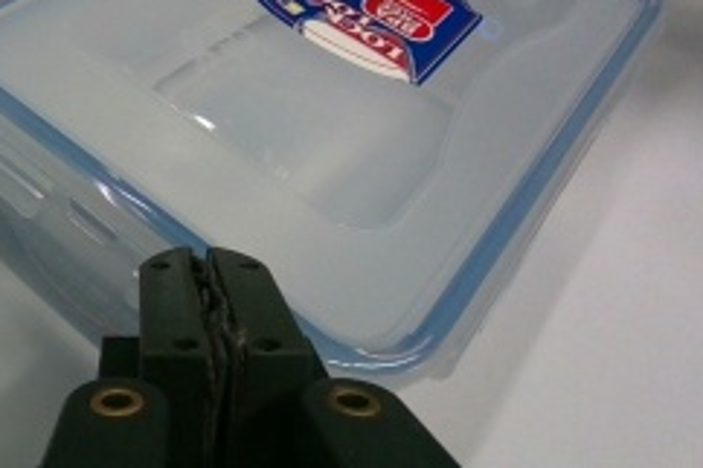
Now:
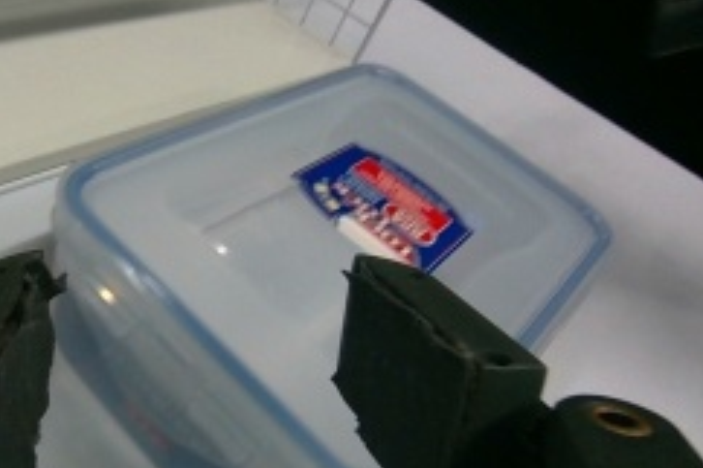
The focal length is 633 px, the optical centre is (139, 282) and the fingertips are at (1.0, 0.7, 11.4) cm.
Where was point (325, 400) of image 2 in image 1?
[309, 263]
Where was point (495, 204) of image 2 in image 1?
out of view
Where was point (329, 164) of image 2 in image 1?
out of view
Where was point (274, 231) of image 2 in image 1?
[221, 52]
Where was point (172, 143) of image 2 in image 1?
out of view
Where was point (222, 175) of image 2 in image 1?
out of view
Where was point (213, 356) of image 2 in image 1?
[148, 221]
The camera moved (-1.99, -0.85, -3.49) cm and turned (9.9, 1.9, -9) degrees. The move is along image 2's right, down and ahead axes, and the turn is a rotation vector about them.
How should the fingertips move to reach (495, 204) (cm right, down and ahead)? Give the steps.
In image 1: out of view, so can't triangulate
Estimated depth ~ 22.4 cm
Right of the camera = (x - centre x) * depth / focal length = (495 - 139) * 22.4 / 633 = 12.6 cm
Down from the camera = (y - centre y) * depth / focal length = (204 - 282) * 22.4 / 633 = -2.8 cm
From the fingertips = (right, down, depth) - fingertips = (12.6, -2.8, 22.4) - (1.0, 0.7, 11.4) = (11.6, -3.5, 11.0) cm
Would closing now pinch that exact spot? no
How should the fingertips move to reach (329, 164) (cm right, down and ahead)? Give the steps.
In image 1: out of view, so can't triangulate
Estimated depth ~ 21.0 cm
Right of the camera = (x - centre x) * depth / focal length = (329 - 139) * 21.0 / 633 = 6.3 cm
Down from the camera = (y - centre y) * depth / focal length = (164 - 282) * 21.0 / 633 = -3.9 cm
From the fingertips = (right, down, depth) - fingertips = (6.3, -3.9, 21.0) - (1.0, 0.7, 11.4) = (5.3, -4.6, 9.6) cm
Would closing now pinch that exact spot? no
